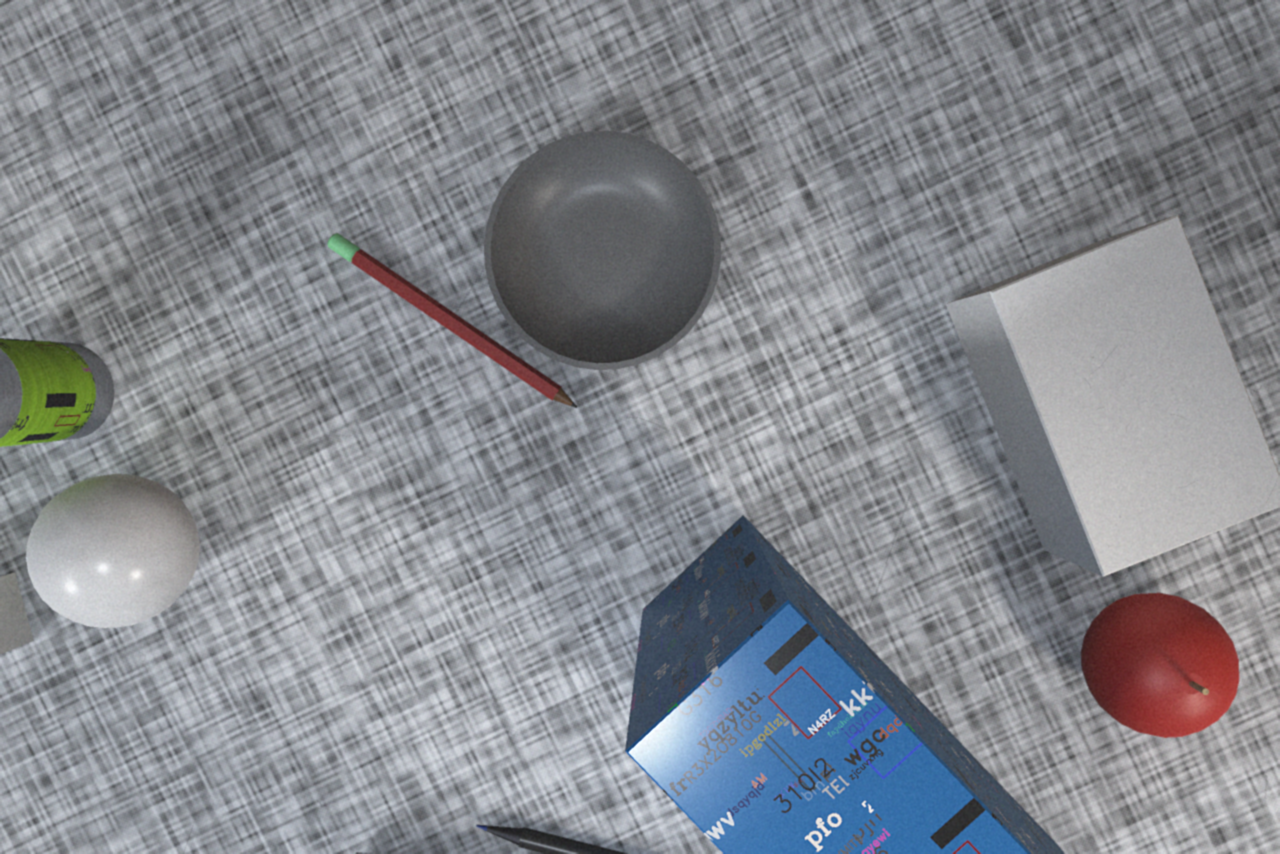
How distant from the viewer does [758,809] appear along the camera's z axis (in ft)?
0.92

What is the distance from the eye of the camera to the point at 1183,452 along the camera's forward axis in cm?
38.5

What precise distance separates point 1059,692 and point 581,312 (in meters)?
0.28

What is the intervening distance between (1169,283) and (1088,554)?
0.363 feet

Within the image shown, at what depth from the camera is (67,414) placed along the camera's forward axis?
1.408 feet

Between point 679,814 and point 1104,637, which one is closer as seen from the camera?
point 1104,637

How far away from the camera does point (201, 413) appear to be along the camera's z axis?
0.46 m

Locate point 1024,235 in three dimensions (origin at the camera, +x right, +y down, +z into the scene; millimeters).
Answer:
(174, -87, 445)

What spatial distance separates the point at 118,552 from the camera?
0.40 meters

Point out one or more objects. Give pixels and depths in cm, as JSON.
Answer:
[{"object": "pencil", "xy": [448, 319], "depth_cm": 44.8}, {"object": "bowl", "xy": [602, 250], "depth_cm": 44.7}]

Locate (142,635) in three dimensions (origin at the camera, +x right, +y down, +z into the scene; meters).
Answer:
(-0.236, 0.099, 0.467)

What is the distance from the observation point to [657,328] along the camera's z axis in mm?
440

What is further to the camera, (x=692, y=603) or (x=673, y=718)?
(x=692, y=603)

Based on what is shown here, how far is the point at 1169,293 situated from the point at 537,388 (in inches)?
10.37

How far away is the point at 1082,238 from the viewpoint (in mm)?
444

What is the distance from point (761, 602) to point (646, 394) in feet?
0.57

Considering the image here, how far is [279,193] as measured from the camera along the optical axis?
455mm

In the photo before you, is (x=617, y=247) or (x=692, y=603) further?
(x=617, y=247)
